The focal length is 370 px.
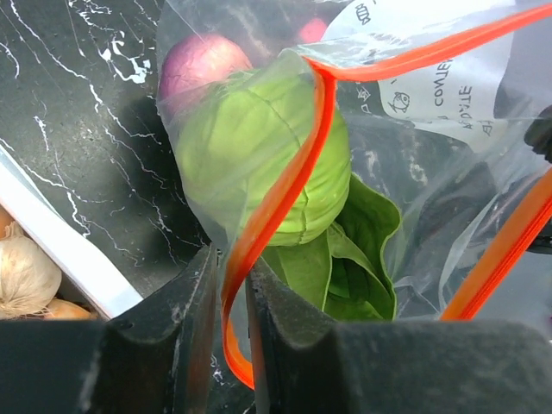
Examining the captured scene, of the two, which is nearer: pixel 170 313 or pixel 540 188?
pixel 170 313

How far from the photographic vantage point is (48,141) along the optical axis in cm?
26.8

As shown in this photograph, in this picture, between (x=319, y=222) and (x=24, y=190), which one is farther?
(x=319, y=222)

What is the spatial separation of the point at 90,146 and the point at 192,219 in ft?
0.350

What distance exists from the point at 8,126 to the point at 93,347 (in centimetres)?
29.4

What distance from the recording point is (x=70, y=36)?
279 millimetres

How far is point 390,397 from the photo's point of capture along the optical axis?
31 mm

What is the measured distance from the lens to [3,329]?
1.22 inches

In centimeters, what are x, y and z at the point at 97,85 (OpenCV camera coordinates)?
(-14.6, -9.9, 29.0)

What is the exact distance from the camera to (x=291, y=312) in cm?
8.5

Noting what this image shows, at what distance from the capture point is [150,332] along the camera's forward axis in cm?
6.8

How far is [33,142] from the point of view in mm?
262

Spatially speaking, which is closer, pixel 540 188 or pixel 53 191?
pixel 540 188

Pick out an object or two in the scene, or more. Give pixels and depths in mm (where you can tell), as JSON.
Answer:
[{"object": "garlic bulb", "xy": [5, 276], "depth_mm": 167}, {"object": "green cabbage", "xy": [255, 155], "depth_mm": 166}, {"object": "red-orange zipper", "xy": [290, 172]}, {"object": "green leaf", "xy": [359, 250]}]

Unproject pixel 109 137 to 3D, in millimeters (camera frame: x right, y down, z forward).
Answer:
(-137, -57, 295)

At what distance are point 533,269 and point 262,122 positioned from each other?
2.353 ft

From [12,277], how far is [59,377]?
0.592 ft

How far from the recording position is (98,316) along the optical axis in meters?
0.221
